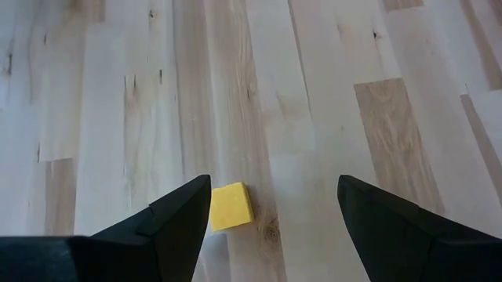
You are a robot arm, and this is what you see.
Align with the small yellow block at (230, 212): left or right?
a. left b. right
a

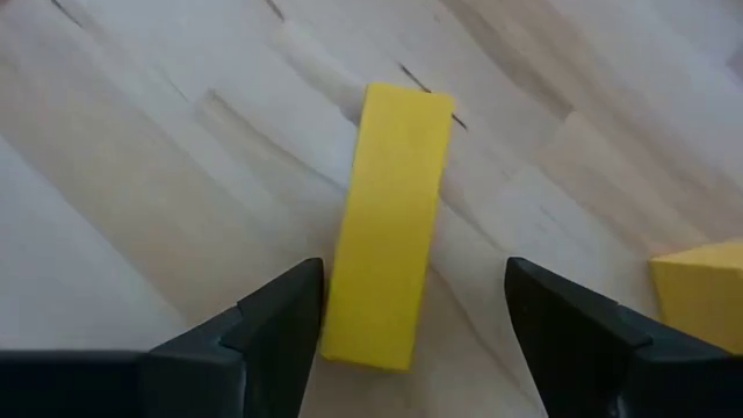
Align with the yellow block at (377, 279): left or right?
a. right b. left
b

